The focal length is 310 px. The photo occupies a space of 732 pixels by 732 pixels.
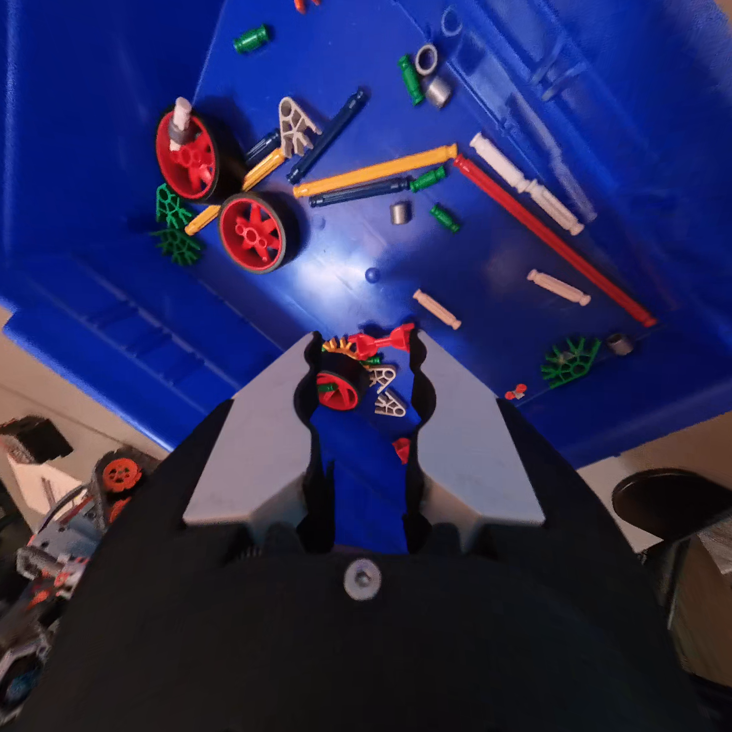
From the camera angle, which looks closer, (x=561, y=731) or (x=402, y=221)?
(x=561, y=731)

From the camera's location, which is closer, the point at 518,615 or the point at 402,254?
the point at 518,615

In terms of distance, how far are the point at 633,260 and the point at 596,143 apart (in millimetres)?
69

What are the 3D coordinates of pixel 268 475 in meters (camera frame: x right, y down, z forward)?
(-0.022, 0.025, 0.070)

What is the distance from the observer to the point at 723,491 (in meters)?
0.20

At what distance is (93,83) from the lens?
0.417 feet

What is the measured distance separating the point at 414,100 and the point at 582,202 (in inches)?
3.47

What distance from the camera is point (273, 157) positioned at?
0.533 ft

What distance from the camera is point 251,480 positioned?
69mm

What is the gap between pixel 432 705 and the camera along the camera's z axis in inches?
1.49

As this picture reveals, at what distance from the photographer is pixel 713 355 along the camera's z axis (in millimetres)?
135

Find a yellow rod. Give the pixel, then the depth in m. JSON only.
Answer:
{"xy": [374, 170], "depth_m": 0.154}

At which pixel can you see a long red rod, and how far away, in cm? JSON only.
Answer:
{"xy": [554, 241], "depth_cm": 15.1}

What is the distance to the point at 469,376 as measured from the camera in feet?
0.34

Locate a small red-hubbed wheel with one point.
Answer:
[339,386]

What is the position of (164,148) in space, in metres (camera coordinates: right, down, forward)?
(-0.106, -0.114, 0.161)

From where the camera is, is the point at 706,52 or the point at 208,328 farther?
the point at 208,328

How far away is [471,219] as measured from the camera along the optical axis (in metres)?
0.16

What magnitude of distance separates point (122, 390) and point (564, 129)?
0.707 ft

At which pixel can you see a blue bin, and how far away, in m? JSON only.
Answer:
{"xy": [98, 300], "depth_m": 0.170}

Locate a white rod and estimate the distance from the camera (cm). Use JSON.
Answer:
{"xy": [527, 184], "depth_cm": 14.2}

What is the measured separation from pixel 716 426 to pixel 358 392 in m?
0.22
